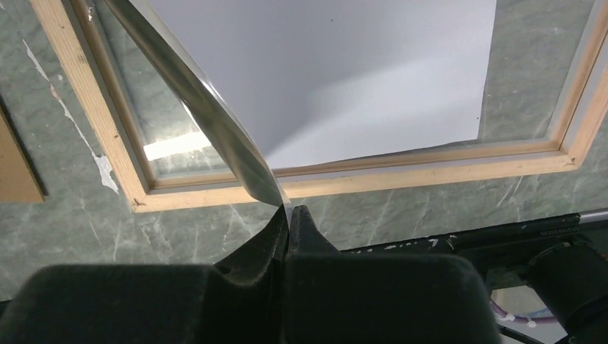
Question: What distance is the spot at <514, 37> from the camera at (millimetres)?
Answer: 201 mm.

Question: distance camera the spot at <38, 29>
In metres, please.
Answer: 0.187 m.

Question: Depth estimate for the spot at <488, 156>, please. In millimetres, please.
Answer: 235 mm.

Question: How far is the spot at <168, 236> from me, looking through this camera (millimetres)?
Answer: 280 mm.

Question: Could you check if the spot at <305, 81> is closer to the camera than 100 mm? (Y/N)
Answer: N.

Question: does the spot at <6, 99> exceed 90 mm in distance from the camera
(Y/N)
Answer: Y.

